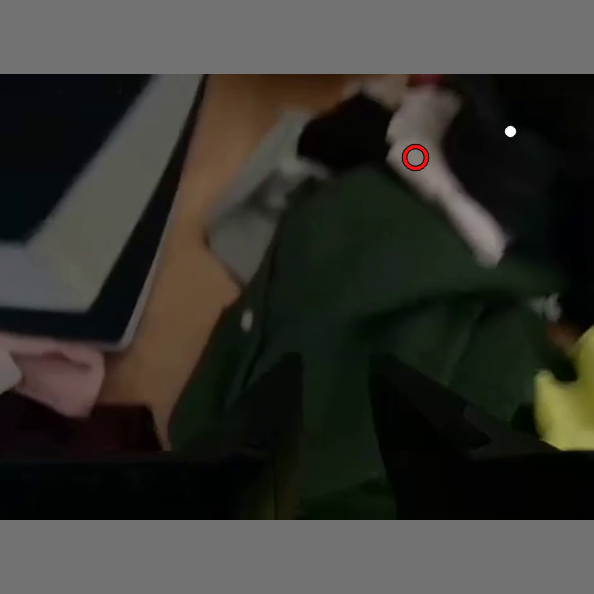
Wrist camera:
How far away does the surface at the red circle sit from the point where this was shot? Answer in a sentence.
Along the camera's viewing axis, the surface at the red circle is 28.2 cm out.
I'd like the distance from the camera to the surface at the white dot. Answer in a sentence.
The distance from the camera to the surface at the white dot is 27.8 cm.
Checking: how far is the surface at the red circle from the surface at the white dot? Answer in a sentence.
The surface at the red circle and the surface at the white dot are 6.9 cm apart.
